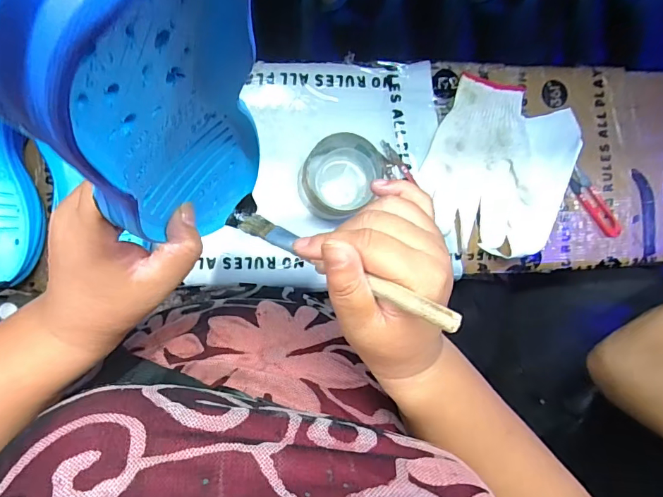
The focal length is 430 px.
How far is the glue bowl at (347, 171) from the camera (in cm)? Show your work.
Edges: (340, 132), (340, 221)
Actual size ≈ 9.7 cm
Size in pixels = 221 - 132 = 89 px
Depth = focal length · actual size / size in pixels = 430 · 9.7 / 89 = 46.9 cm
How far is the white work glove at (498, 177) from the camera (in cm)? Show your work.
Edges: (524, 89), (461, 249)
Actual size ≈ 20.0 cm
Size in pixels = √((524 - 461)² + (249 - 89)²) = 172 px
Depth = focal length · actual size / size in pixels = 430 · 20.0 / 172 = 50.0 cm
